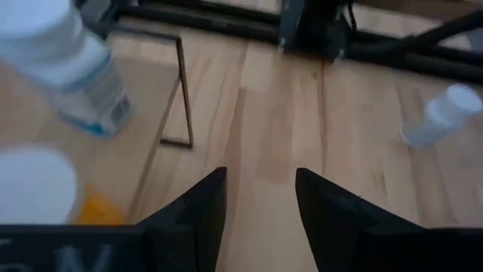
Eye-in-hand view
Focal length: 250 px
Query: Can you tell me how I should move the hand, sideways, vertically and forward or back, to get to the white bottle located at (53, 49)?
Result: 0.102 m left, 0.056 m up, 0.027 m forward
